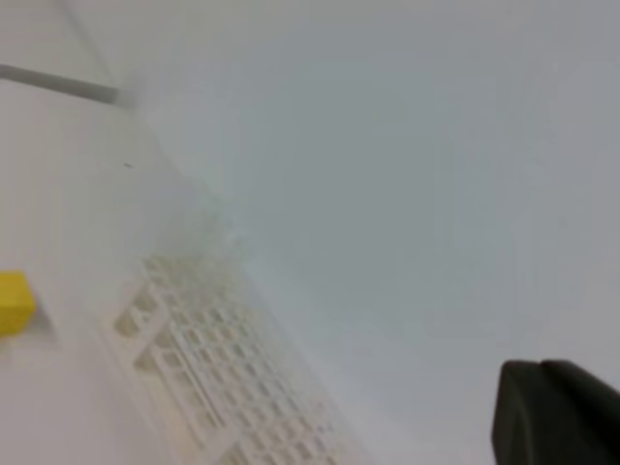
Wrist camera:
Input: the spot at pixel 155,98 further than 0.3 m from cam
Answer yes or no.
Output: Yes.
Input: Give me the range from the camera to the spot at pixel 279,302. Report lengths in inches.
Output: Around 22.0 in.
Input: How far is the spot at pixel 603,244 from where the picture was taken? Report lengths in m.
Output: Around 0.431 m.
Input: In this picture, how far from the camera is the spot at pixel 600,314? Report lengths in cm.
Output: Around 43.1 cm.
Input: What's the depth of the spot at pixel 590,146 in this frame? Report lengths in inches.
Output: Around 17.2 in.
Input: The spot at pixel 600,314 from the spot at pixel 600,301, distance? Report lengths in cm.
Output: Around 0.9 cm.
